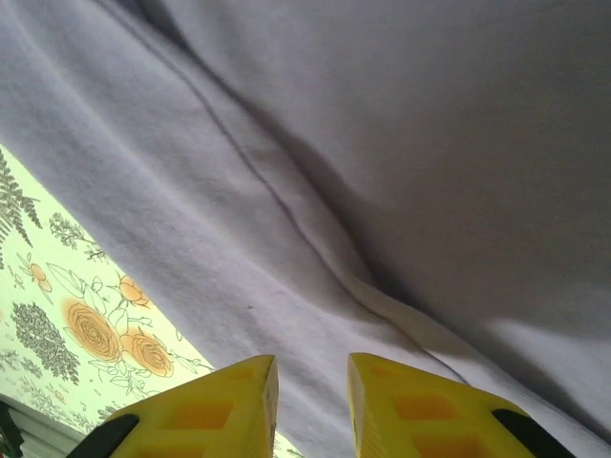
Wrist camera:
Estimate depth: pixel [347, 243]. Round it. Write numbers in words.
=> eleven centimetres
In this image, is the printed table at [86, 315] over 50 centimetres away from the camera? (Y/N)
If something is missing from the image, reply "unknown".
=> N
